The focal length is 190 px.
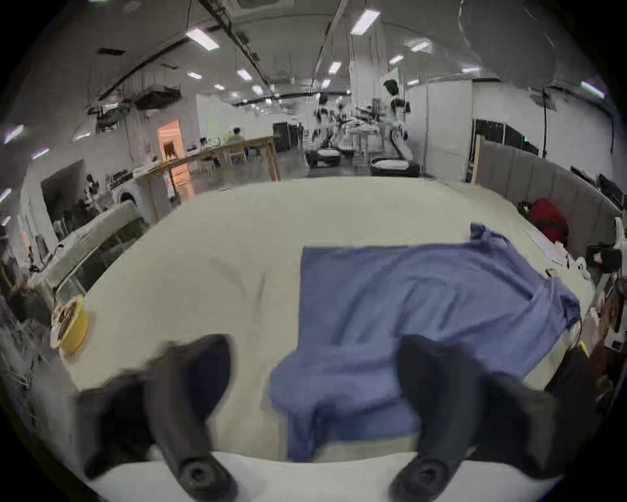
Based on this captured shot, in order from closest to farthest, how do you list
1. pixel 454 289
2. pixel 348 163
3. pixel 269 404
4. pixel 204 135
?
1. pixel 269 404
2. pixel 454 289
3. pixel 348 163
4. pixel 204 135

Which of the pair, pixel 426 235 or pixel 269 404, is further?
pixel 426 235

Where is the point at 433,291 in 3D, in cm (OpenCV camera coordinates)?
(21.2, 7.0, 28.1)

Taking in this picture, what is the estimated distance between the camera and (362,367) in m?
0.196

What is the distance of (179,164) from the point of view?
4.744 feet

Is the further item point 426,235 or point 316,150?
point 316,150

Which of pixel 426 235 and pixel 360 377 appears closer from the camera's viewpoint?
pixel 360 377

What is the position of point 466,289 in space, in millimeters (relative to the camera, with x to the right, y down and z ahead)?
(289, 71, 270)

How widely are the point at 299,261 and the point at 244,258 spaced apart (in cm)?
13.5

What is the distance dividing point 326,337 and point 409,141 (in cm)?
418.5

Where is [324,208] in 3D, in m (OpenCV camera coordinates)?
(0.036, -0.150, 0.626)

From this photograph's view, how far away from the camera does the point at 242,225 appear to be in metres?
0.564

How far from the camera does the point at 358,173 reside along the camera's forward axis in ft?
9.923

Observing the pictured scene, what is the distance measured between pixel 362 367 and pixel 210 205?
899 millimetres

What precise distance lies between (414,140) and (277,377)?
410.9 centimetres

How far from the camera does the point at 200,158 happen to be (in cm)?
145.6

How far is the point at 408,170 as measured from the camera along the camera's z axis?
2.172m

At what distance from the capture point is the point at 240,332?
0.835 ft

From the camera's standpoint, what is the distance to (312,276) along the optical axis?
1.132 feet

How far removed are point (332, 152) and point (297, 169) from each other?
2.836 feet

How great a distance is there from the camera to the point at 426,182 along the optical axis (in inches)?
36.30

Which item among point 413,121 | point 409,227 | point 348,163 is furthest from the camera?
point 348,163

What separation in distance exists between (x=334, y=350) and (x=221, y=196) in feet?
3.132
